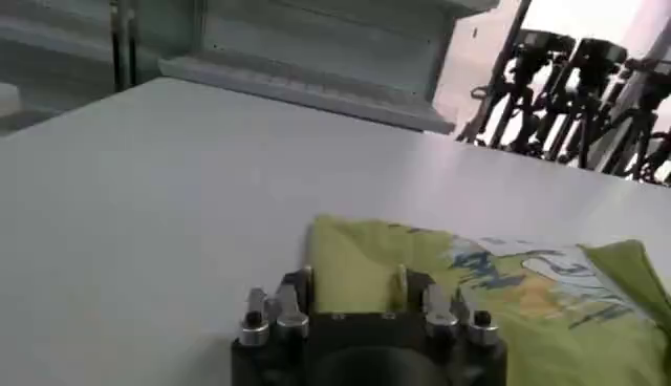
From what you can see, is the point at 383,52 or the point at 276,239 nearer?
the point at 276,239

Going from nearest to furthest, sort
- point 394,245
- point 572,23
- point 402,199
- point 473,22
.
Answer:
point 394,245 < point 402,199 < point 473,22 < point 572,23

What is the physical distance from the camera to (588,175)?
665 mm

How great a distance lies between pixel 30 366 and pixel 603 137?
1.899 metres

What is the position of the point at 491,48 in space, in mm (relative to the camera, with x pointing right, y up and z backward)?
(615, 591, -1368)

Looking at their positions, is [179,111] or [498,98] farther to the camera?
[498,98]

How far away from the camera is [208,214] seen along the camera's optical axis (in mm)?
270

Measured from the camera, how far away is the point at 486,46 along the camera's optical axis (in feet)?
4.465

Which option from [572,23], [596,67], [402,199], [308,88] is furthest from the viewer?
[572,23]

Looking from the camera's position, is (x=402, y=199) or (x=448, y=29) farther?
(x=448, y=29)

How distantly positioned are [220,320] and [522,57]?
131.5 centimetres

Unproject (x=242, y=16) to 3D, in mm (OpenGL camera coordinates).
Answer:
(-339, 654, -1243)

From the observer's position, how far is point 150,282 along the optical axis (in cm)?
19.8

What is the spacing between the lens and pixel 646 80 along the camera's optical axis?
50.55 inches

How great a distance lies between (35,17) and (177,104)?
101.9 cm

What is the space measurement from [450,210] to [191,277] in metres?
0.276

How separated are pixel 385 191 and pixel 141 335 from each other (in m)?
0.273

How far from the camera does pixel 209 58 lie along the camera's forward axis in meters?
1.143

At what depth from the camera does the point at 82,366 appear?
0.492ft

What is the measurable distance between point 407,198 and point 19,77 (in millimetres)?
1589

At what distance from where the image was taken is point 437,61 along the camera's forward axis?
1.337 meters

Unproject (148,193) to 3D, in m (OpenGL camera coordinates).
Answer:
(-0.152, 0.003, -0.278)

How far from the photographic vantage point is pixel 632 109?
51.66 inches
